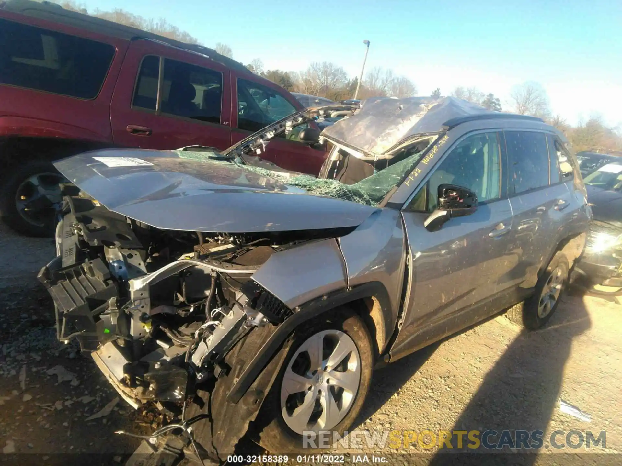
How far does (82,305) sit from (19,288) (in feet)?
5.90

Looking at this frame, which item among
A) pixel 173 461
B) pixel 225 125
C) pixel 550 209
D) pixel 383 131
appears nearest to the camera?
pixel 173 461

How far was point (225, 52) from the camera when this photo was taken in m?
37.1

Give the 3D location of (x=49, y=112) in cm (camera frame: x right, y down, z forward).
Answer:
(-248, -115, 389)

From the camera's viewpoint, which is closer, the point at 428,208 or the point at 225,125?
the point at 428,208

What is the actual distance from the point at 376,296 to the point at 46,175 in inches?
144

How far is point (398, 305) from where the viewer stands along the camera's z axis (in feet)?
8.13

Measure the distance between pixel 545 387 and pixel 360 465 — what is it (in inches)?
74.7

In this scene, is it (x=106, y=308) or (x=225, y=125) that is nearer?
(x=106, y=308)

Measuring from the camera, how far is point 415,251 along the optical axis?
2.44m

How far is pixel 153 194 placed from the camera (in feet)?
7.02

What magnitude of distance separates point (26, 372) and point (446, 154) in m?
3.05

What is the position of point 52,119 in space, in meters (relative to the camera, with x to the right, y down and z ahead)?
(-2.45, -1.07, 3.90)

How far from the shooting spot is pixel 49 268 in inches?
99.4

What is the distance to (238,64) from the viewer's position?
5.45 metres

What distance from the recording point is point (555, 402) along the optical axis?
10.3 feet

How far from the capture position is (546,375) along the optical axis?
11.4ft

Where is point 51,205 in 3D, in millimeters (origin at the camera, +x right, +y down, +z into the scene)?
(-2682, -283, 4262)

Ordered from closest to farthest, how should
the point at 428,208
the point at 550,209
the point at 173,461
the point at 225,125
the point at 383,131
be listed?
the point at 173,461 < the point at 428,208 < the point at 383,131 < the point at 550,209 < the point at 225,125

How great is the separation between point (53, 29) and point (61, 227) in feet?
7.31

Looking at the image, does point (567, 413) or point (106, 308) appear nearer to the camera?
point (106, 308)

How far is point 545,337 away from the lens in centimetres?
416

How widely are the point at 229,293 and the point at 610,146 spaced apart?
136 feet
